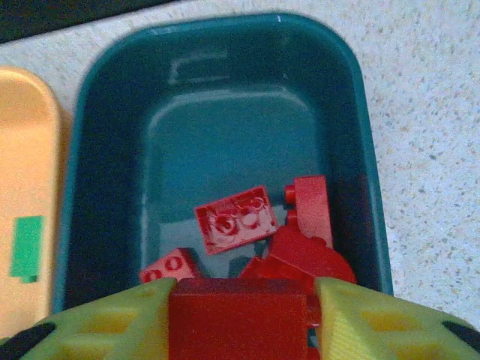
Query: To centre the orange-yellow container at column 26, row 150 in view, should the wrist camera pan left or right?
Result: left
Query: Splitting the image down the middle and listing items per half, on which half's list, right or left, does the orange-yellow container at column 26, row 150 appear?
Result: left
